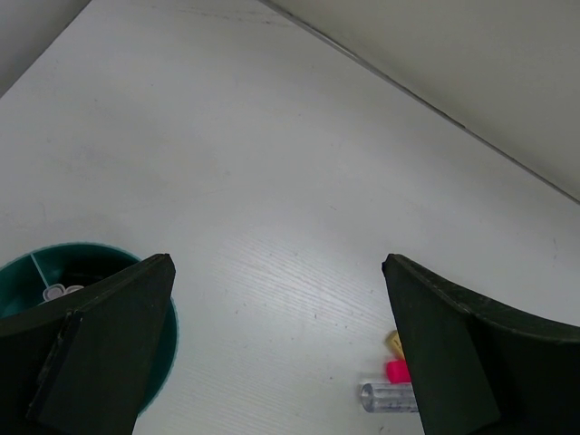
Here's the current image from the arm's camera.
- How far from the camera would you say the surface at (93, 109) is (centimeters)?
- 40.6 centimeters.
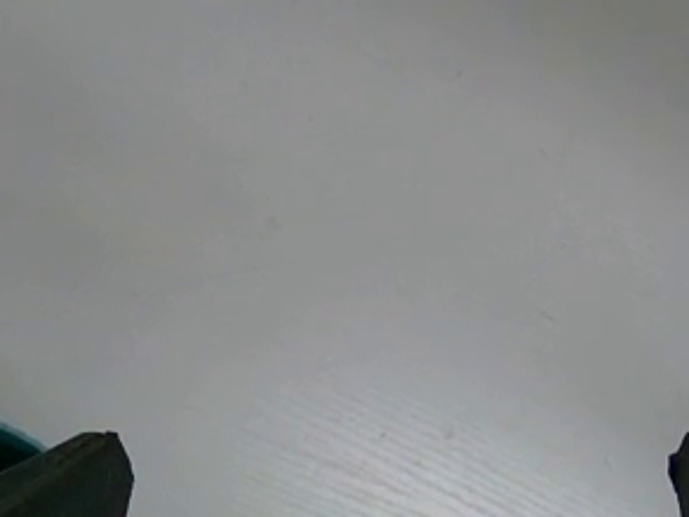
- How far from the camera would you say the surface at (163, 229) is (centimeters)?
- 43.8 centimeters.
